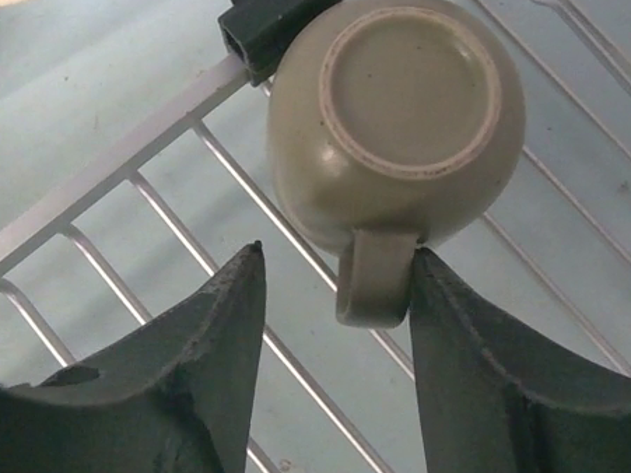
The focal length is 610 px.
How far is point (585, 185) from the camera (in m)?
0.232
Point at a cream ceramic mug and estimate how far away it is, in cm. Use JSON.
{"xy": [396, 115], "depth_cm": 13.0}
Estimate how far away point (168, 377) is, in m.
0.072
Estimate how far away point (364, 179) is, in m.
0.128
